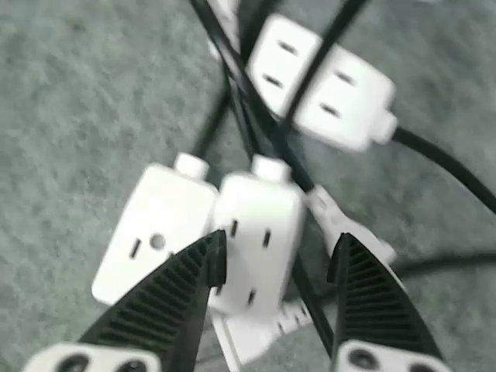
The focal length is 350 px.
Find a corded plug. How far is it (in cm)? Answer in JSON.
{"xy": [259, 212], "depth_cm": 12.1}
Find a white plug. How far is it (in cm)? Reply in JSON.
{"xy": [166, 216], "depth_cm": 12.0}
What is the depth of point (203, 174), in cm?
12.8
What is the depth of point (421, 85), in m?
0.143
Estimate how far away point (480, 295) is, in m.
0.153
